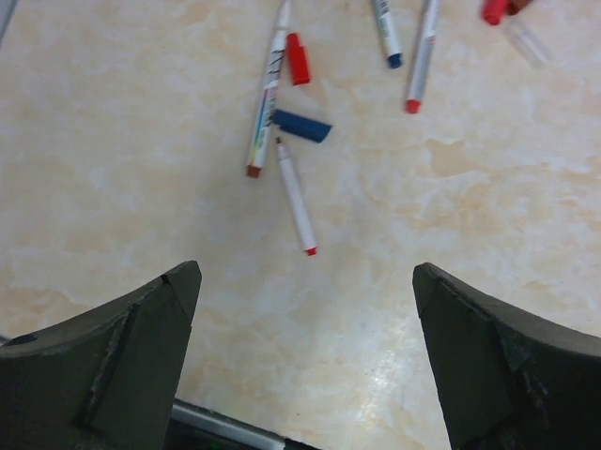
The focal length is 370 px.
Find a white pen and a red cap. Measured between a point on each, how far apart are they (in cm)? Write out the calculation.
White pen: at (286, 166), depth ≈ 26.3 cm
Red cap: at (297, 55), depth ≈ 25.4 cm
Difference in the image plane ≈ 7.6 cm
Depth difference = 26.3 − 25.4 = 0.9 cm
Distance = √(difference in the image plane² + depth difference²) = √(7.6² + 0.9²) = 7.7 cm
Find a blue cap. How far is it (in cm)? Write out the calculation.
Location: (293, 124)
Edges: (272, 117), (327, 135)
Span in the image = √((327 − 272)² + (135 − 117)²) = 58 px
Real span ≈ 4.0 cm
Depth = focal length × real span ÷ span in the image = 370 × 4.0 ÷ 58 = 25.5 cm
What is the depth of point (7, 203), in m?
0.255
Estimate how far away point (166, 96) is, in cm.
25.9
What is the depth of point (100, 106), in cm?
25.7
